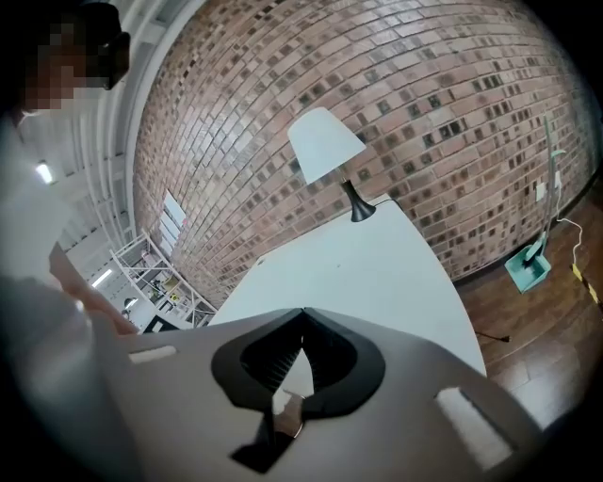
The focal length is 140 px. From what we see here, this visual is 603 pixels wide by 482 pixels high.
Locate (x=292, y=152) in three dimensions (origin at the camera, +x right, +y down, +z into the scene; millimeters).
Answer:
(-43, -359, 530)

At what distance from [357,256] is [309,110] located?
21.46 inches

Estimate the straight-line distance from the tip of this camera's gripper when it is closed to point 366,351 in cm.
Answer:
6.6

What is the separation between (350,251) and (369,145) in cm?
40.5

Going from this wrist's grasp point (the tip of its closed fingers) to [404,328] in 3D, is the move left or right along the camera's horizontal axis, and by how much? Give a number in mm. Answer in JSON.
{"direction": "right", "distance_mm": 136}

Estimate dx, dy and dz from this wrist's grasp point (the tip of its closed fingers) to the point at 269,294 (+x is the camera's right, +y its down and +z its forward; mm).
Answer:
(-100, 124, 330)

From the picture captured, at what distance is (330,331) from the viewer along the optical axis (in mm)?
72

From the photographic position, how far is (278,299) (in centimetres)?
38.0

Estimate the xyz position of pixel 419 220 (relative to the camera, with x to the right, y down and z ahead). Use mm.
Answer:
(508, -83, 512)

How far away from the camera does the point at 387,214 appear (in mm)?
384

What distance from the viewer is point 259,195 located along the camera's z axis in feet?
2.236

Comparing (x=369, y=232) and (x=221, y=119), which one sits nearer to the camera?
(x=369, y=232)

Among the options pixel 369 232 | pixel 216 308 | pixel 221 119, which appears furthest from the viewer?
pixel 216 308

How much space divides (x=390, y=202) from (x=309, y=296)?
39.1 cm

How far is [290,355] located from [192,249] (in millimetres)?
1553

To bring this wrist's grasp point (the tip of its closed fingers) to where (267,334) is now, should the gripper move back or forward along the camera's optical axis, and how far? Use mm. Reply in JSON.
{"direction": "back", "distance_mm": 40}

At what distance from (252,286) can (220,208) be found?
542 millimetres

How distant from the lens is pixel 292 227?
729 mm

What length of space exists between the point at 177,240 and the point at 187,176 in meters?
0.868

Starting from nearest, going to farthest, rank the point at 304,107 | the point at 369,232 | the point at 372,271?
the point at 372,271
the point at 369,232
the point at 304,107

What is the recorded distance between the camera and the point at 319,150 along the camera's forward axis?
0.332 metres

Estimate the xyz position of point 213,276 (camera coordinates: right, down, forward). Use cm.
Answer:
(-96.4, 39.4, 135.4)

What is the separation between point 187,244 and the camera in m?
1.187

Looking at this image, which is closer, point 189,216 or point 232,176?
point 232,176

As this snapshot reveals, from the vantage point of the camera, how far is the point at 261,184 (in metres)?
0.645

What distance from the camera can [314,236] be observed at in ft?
2.017

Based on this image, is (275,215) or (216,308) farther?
(216,308)
